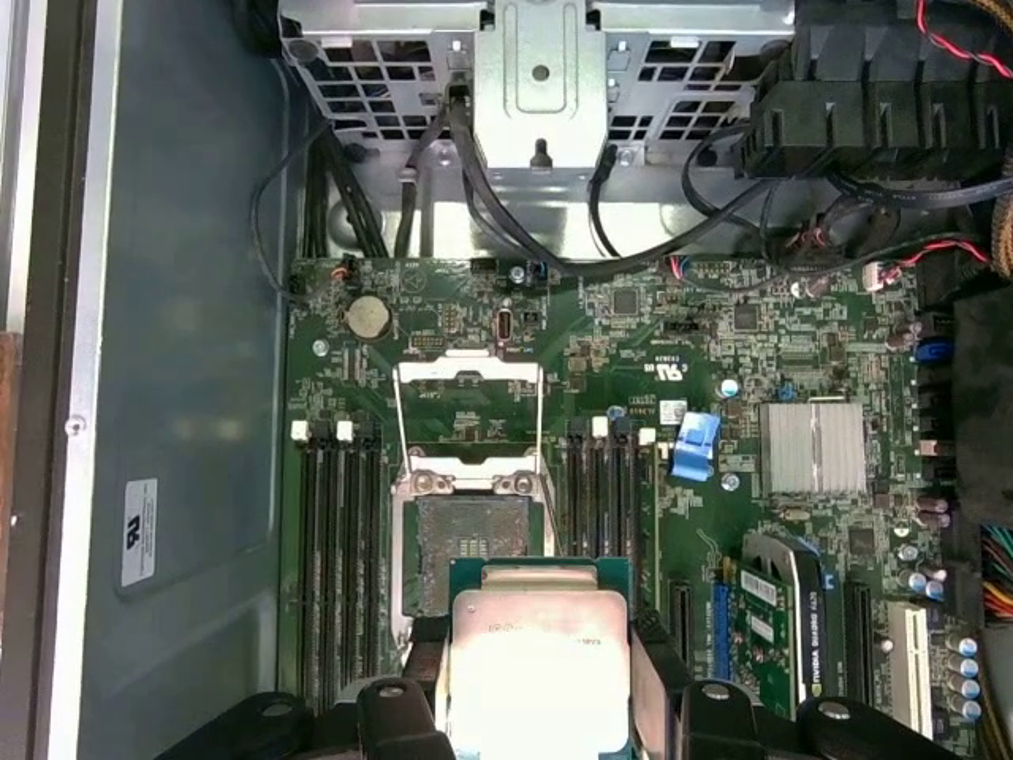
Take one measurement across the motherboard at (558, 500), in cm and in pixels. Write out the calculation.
Physical size ≈ 30.3 cm
Opposite edges: (283, 490), (933, 515)
Size in pixels = √((933 − 283)² + (515 − 490)²) = 650 px
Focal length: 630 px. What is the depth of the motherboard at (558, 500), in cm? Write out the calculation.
Distance = focal length × physical size / size in pixels = 630 × 30.3 / 650 = 29.4 cm
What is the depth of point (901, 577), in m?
0.288
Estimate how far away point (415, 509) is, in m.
0.292
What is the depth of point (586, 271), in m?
0.296
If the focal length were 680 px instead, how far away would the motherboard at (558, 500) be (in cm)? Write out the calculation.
Distance = focal length × physical size / size in pixels = 680 × 30.3 / 650 = 31.7 cm
